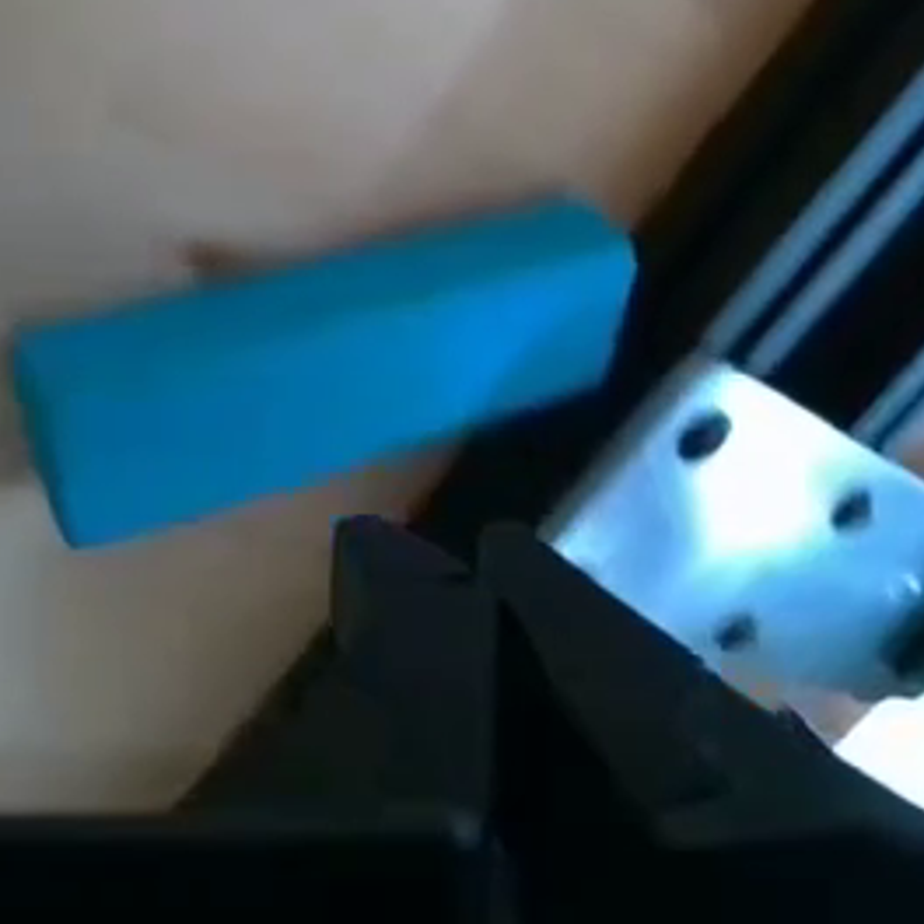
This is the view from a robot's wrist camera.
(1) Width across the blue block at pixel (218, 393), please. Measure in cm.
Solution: 2.5
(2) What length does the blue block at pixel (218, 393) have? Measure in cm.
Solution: 7.6
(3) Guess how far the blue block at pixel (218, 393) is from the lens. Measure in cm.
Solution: 12.7
